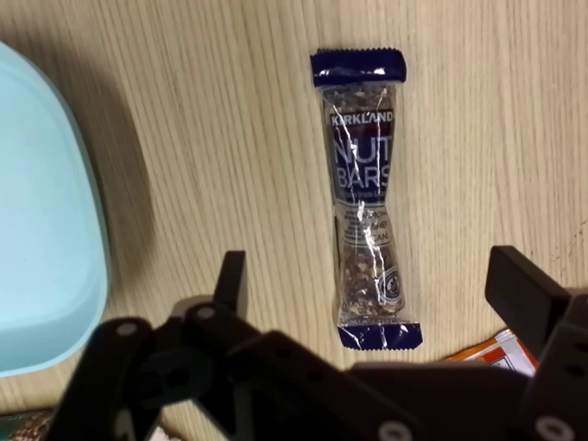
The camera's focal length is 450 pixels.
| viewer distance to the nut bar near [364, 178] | 9 in |
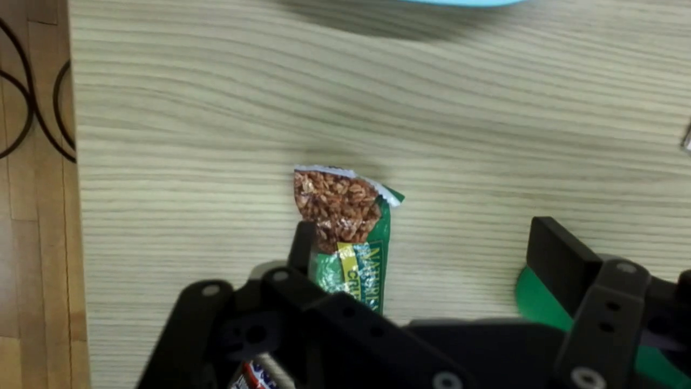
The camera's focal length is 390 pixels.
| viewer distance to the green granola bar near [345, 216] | 8 in |
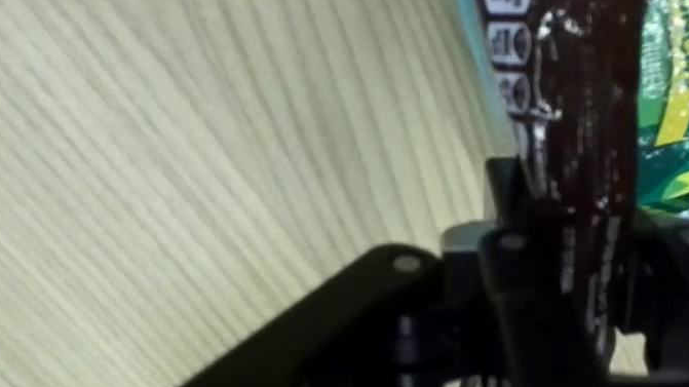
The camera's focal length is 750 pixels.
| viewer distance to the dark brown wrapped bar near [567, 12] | 5 in |
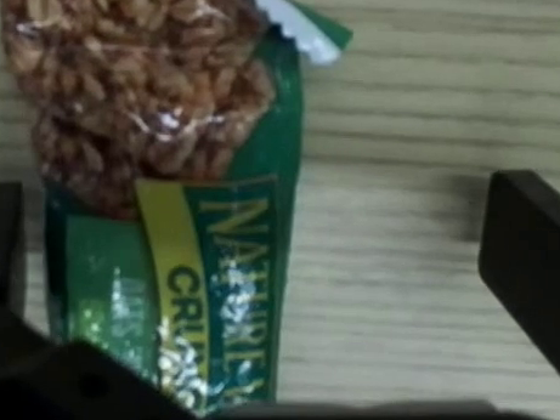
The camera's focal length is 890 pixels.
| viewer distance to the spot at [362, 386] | 7 in |
